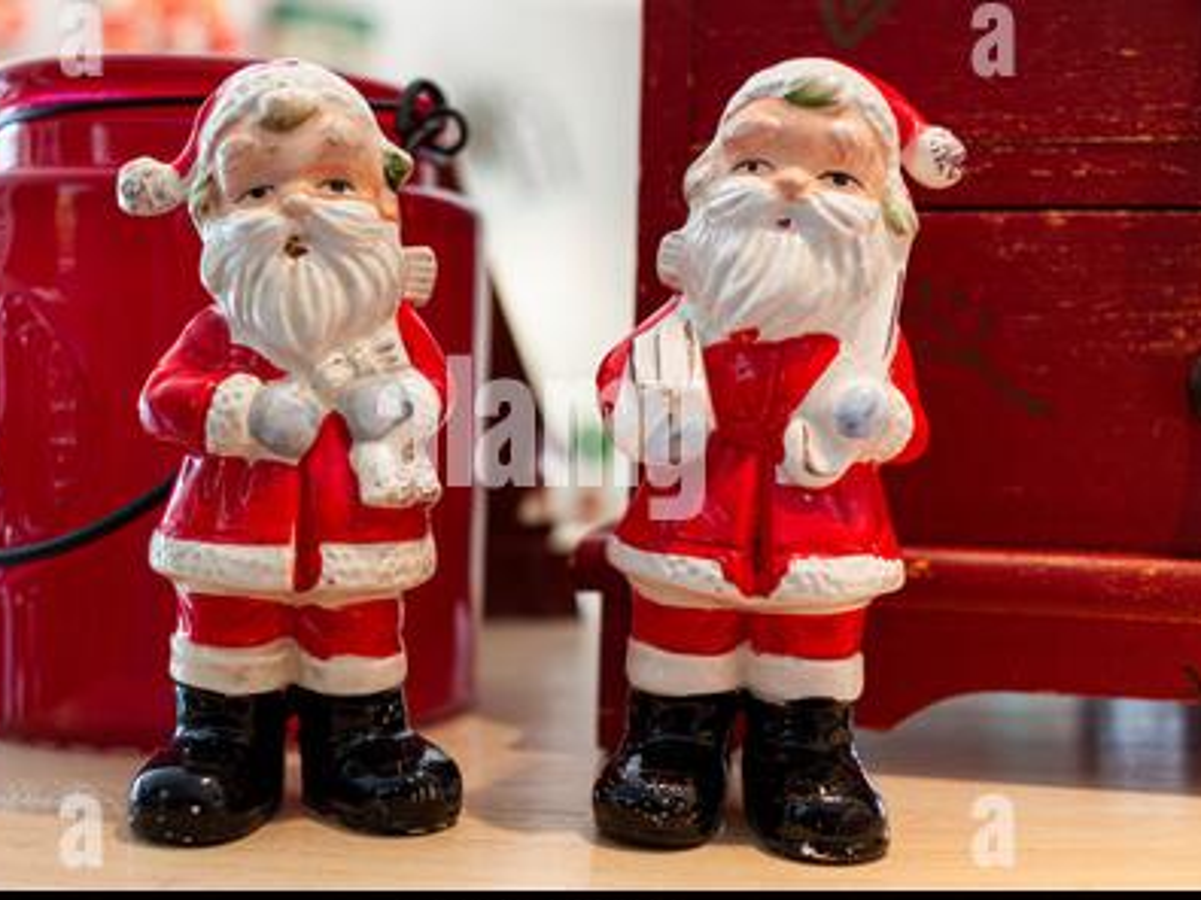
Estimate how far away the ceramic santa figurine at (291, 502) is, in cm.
27.7
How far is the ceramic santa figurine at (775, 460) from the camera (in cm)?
27.6
